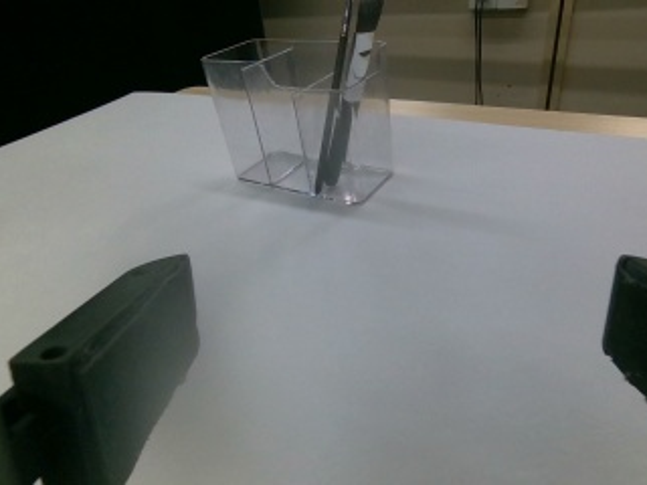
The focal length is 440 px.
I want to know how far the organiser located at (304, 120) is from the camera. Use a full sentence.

Seen from the camera, the organiser located at (304, 120) lies at a depth of 30.1 cm.

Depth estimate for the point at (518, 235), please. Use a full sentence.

The point at (518, 235) lies at roughly 26.3 cm from the camera.

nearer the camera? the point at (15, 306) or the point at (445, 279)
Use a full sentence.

The point at (15, 306) and the point at (445, 279) differ in depth, and the closer of them is the point at (445, 279).

